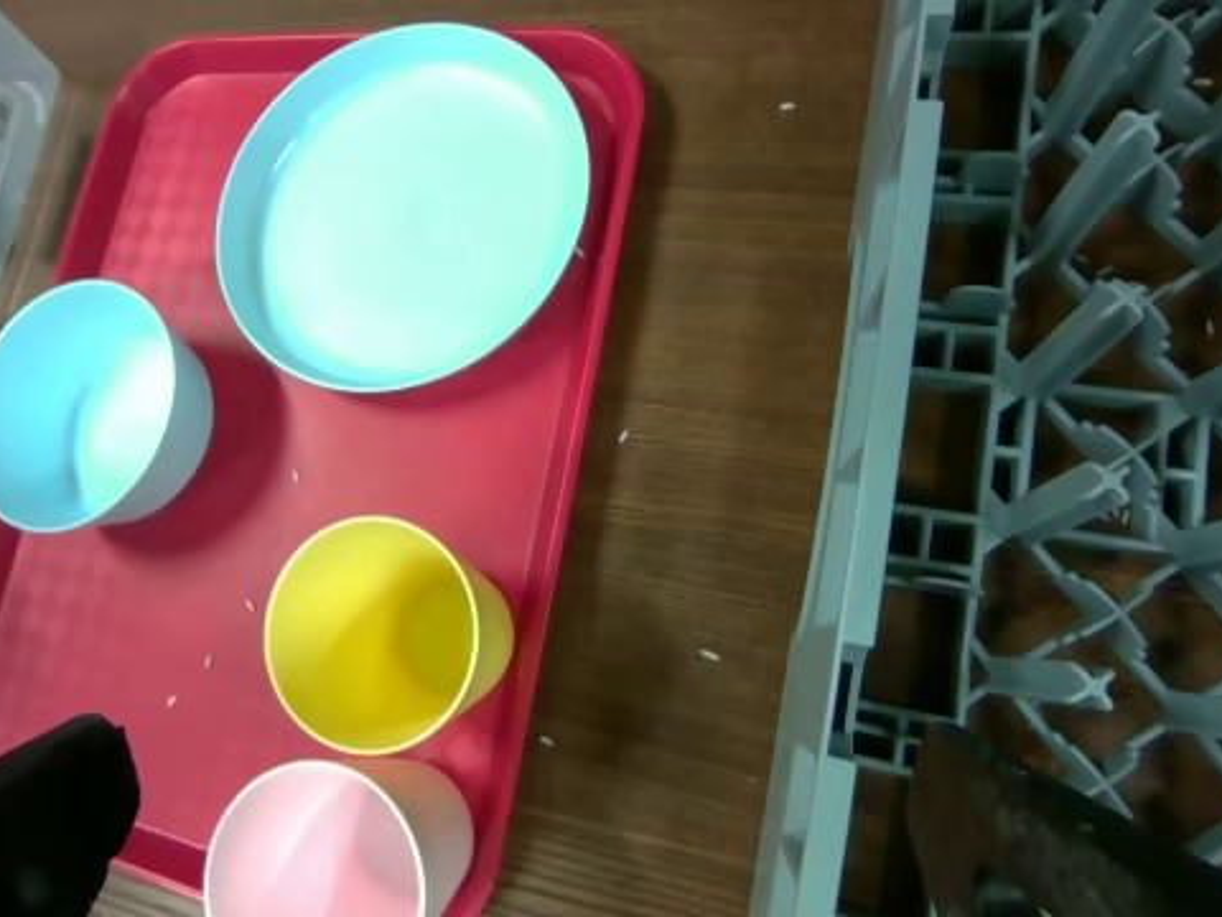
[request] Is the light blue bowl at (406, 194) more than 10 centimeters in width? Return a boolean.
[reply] true
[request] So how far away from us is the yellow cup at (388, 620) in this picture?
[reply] 33.4 centimeters
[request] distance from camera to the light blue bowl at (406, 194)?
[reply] 39.9 centimeters
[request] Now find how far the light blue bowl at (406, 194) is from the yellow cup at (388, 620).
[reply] 20.3 centimeters
